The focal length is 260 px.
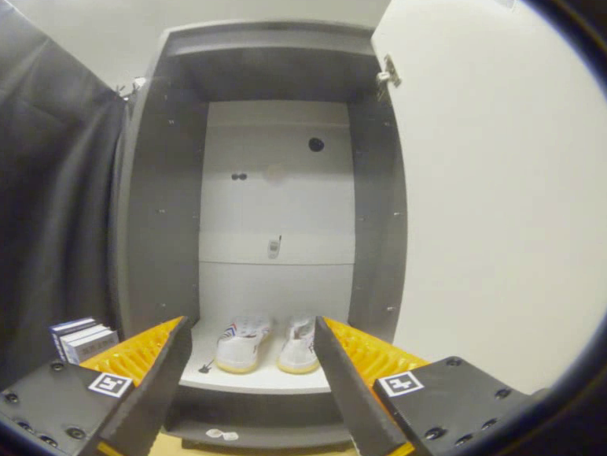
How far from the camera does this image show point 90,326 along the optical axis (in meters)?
0.429

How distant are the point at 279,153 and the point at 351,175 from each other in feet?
0.548

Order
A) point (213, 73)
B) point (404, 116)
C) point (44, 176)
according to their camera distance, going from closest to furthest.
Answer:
point (404, 116) → point (213, 73) → point (44, 176)

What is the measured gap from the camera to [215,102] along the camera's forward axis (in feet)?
1.710

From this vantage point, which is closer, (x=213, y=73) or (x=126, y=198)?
(x=126, y=198)

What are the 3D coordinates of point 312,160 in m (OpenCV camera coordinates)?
(0.023, -0.170, 0.550)

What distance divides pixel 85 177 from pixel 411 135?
1004 millimetres

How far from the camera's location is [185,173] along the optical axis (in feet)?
1.342

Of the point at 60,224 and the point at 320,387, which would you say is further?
the point at 60,224

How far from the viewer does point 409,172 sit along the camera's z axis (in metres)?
0.299

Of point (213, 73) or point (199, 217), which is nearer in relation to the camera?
point (213, 73)

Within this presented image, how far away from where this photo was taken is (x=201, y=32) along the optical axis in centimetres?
26.3

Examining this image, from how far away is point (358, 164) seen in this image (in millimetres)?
515

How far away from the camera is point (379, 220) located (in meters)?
0.408

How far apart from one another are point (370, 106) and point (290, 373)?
514mm

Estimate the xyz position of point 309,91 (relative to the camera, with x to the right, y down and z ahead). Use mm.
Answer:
(24, -332, 482)

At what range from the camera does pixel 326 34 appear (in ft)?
0.971

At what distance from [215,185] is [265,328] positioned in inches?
13.65

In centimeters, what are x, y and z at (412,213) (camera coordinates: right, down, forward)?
(13.2, -1.8, 29.2)

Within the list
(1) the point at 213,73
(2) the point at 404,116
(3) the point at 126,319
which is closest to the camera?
(3) the point at 126,319

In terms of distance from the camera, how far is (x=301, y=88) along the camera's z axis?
1.526ft

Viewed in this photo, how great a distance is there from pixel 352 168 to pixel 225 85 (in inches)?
13.40

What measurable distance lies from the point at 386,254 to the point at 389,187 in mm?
112
